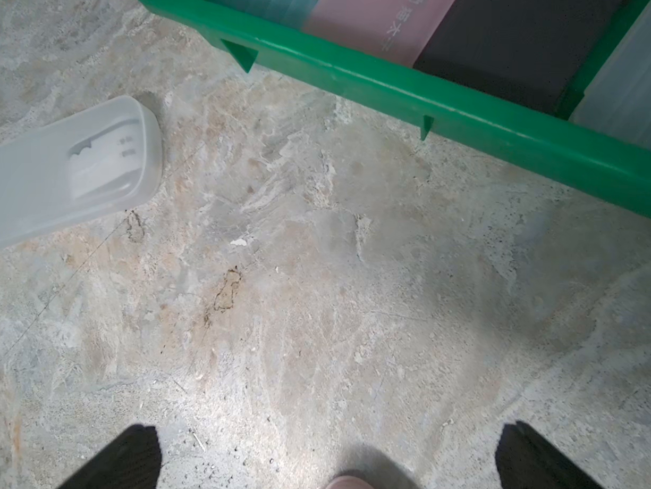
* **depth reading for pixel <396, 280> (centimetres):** 19.9
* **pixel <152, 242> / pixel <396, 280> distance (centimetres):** 16.5
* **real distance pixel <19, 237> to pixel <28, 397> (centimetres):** 11.0
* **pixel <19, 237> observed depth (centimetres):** 26.9
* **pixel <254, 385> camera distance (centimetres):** 21.3
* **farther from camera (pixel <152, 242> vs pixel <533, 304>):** pixel <152, 242>
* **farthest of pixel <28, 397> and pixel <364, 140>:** pixel <28, 397>
